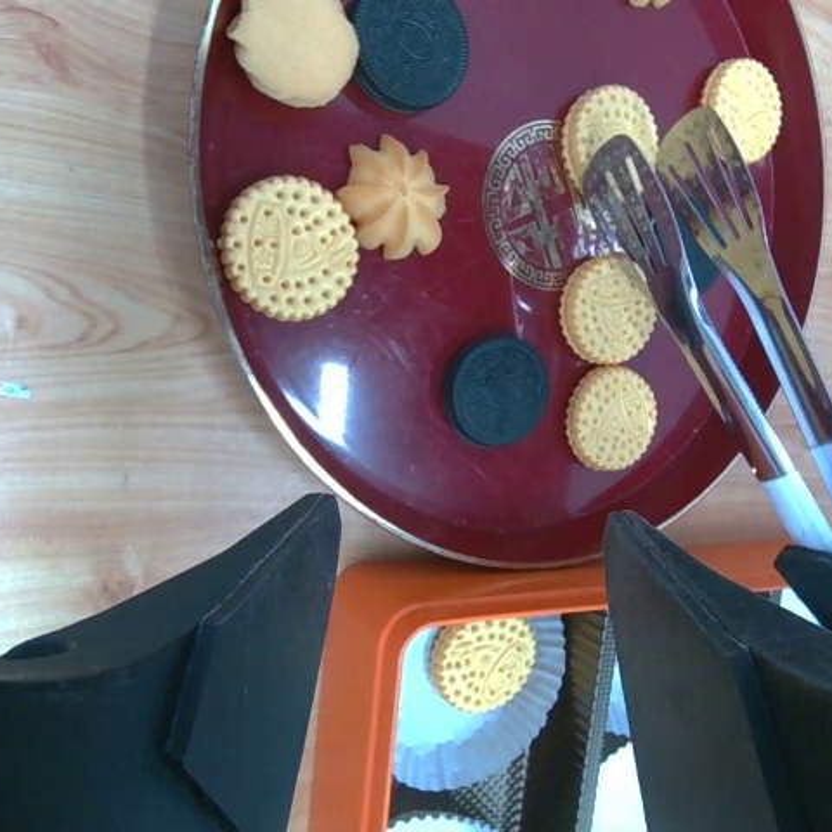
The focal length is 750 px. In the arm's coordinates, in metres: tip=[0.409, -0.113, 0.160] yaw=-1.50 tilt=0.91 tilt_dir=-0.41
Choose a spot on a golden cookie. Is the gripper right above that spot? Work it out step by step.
Golden cookie: at (286, 243)
Where the gripper would land: (290, 446)
Offset right in the picture ≈ 0.002 m
Offset up in the picture ≈ 0.069 m
Picture right, in the arm's axes = (cos(yaw), sin(yaw)) = (cos(-1.50), sin(-1.50)) = (0.071, -0.997)
Picture up, in the arm's axes = (-sin(yaw), cos(yaw)) = (0.997, 0.071)
Move = offset right × picture right + offset up × picture up = 0.002 × (0.071, -0.997) + 0.069 × (0.997, 0.071) = (0.069, 0.003) m
New position = tip + move = (0.409, -0.113) + (0.069, 0.003) = (0.478, -0.110) m
Length of the move = √(0.069² + 0.003²) = 0.069 m
Lined up (within 0.02 m)? 0.069 ≥ 0.02, so no
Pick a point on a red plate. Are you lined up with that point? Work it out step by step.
Red plate: at (501, 507)
Where the gripper would land: (290, 446)
Offset right in the picture ≈ 0.100 m
Offset up in the picture ≈ -0.034 m
Picture right, in the arm's axes = (cos(yaw), sin(yaw)) = (cos(-1.50), sin(-1.50)) = (0.071, -0.997)
Picture up, in the arm's axes = (-sin(yaw), cos(yaw)) = (0.997, 0.071)
Move = offset right × picture right + offset up × picture up = 0.100 × (0.071, -0.997) + (-0.034) × (0.997, 0.071) = (-0.027, -0.102) m
New position = tip + move = (0.409, -0.113) + (-0.027, -0.102) = (0.382, -0.215) m
Length of the move = √((-0.027)² + (-0.102)²) = 0.106 m
Lined up (within 0.02 m)? 0.106 ≥ 0.02, so no
